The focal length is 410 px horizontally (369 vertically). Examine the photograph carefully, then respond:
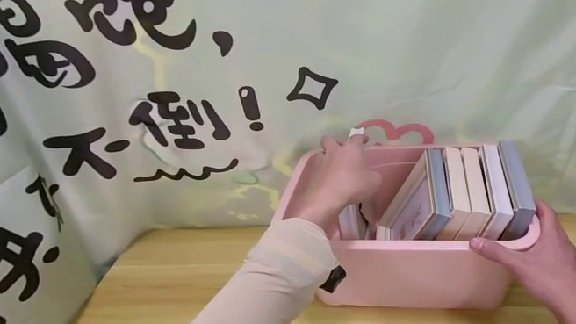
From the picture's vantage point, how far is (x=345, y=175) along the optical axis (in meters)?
0.43

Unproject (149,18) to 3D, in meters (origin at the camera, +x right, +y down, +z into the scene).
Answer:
(-0.159, -0.188, 0.544)

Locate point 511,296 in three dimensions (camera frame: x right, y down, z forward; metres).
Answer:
(0.300, 0.203, 0.504)

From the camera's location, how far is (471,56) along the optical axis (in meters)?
0.48

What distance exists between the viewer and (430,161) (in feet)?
1.77

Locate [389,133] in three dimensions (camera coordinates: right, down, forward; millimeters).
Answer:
(151, -48, 603)

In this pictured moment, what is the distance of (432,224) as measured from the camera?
46.4 centimetres

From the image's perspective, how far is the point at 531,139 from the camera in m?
0.54

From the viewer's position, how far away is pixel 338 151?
478 mm

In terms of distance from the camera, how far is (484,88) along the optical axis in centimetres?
50.9

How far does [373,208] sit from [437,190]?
0.19 m

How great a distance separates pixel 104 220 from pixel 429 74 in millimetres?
579

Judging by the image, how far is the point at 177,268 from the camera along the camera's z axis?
73.4 centimetres

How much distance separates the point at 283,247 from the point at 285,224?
0.02 metres

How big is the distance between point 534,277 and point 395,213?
278 mm

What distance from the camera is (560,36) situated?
1.409 ft

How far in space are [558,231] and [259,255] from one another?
0.31m

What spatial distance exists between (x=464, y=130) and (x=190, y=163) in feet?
1.39
